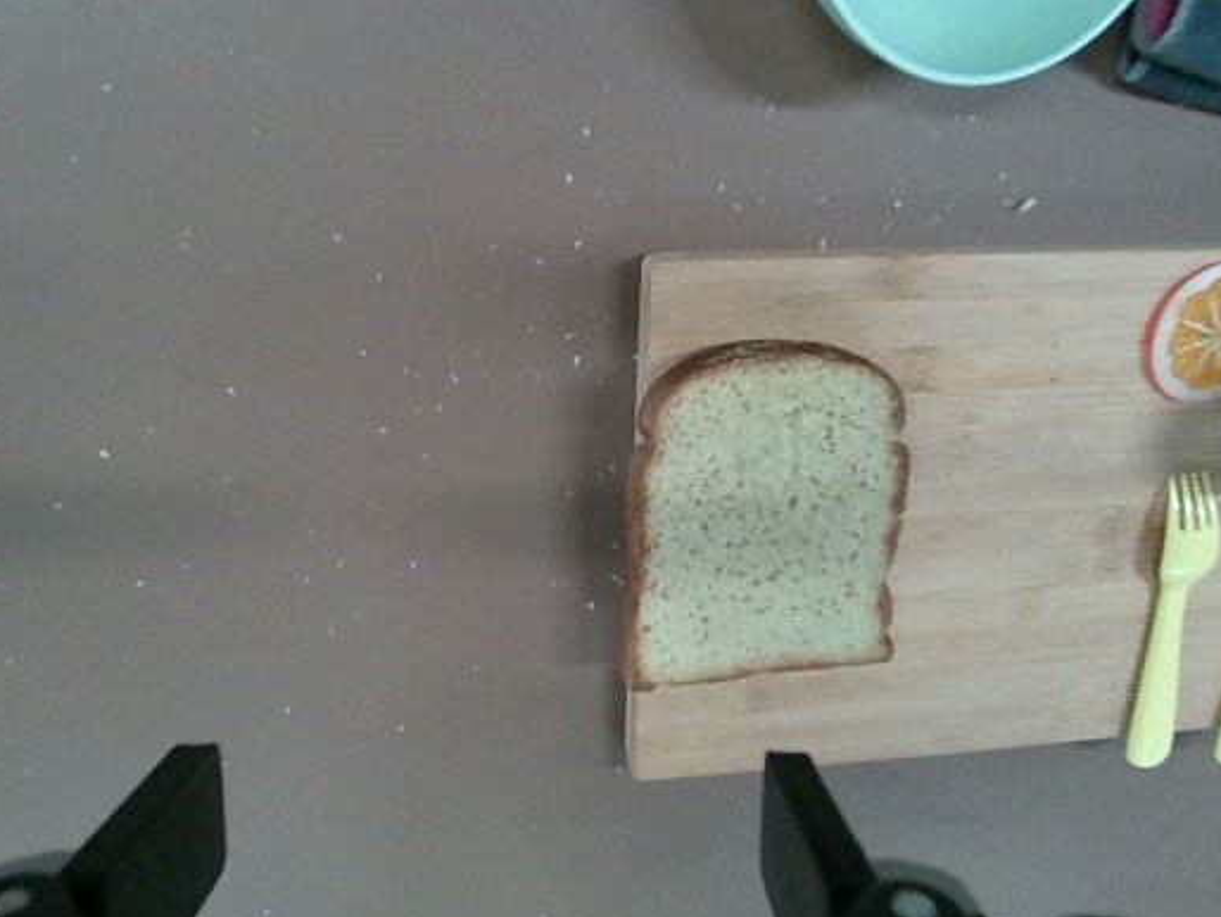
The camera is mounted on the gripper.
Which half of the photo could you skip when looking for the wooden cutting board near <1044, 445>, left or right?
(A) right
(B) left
B
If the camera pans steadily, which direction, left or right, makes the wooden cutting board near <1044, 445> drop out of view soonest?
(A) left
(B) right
A
